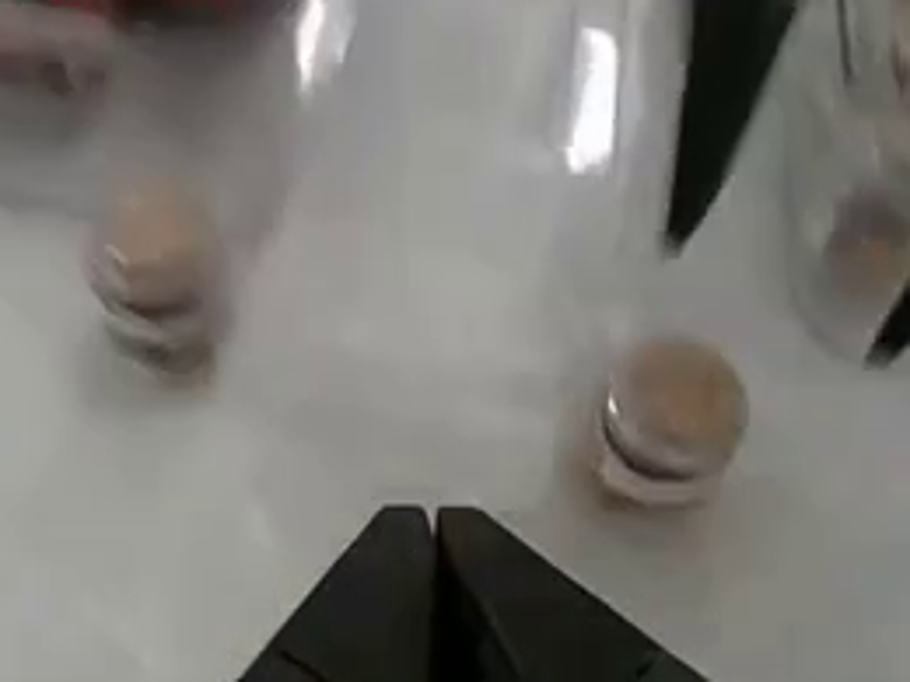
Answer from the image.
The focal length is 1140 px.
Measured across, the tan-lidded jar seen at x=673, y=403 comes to 3.7 cm.
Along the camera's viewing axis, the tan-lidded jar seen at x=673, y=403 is 31.5 cm out.
